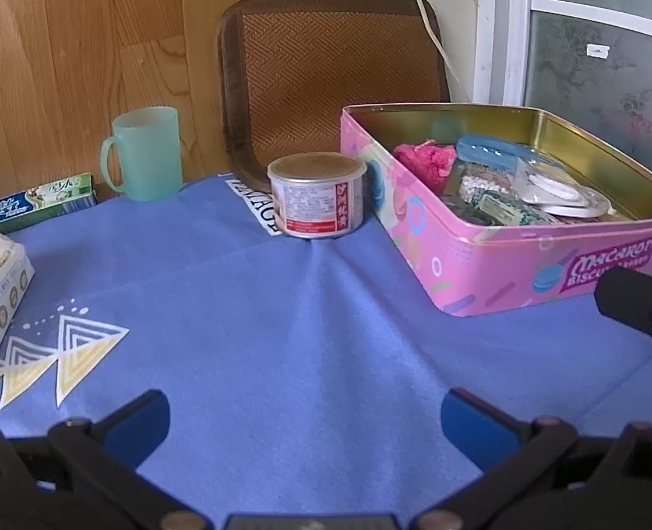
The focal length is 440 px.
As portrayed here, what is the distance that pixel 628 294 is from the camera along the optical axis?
0.405 feet

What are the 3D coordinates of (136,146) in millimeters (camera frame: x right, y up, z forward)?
(-213, 138, 447)

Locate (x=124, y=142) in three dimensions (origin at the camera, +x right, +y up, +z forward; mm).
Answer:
(-225, 141, 441)

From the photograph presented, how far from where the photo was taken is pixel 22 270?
0.31m

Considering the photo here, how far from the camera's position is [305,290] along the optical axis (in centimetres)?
31.1

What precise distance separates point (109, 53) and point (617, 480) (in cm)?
60.9

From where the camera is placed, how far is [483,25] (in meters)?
0.65

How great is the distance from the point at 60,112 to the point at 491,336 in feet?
1.83

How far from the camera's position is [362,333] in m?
0.27

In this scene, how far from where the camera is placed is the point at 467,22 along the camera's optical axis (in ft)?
2.15

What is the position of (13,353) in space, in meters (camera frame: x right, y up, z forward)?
(-0.231, -0.062, 0.255)

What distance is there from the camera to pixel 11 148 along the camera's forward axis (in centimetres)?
45.6

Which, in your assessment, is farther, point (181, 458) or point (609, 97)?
point (609, 97)

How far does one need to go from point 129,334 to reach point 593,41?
68.1cm

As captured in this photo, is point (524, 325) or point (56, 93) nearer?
point (524, 325)

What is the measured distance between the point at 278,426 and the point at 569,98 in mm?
635

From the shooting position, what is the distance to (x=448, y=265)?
27.9 centimetres

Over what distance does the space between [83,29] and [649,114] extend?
74.8 cm

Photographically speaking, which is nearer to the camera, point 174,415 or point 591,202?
point 174,415

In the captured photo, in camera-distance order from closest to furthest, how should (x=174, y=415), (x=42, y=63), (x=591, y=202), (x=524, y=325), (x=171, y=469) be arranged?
(x=171, y=469) → (x=174, y=415) → (x=524, y=325) → (x=591, y=202) → (x=42, y=63)

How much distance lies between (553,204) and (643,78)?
315 mm

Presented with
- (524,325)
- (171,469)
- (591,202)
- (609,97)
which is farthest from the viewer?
(609,97)

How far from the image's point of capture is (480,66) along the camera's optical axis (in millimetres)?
690
